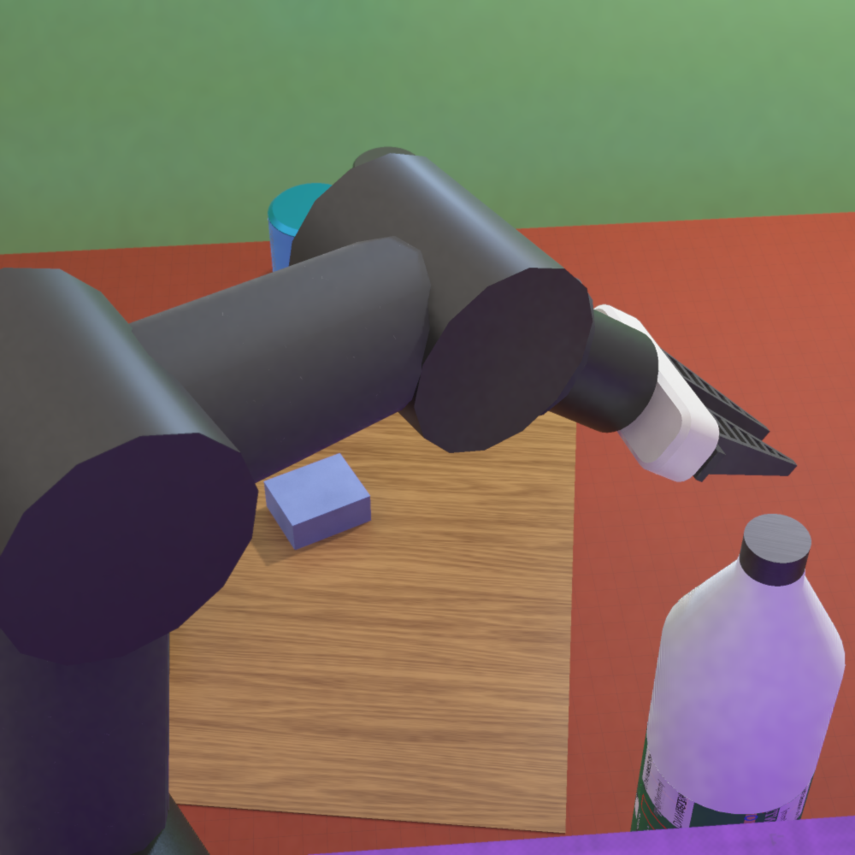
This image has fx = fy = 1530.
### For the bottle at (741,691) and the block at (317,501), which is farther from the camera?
the block

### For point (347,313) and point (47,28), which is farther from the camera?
point (47,28)

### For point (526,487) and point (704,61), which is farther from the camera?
point (704,61)

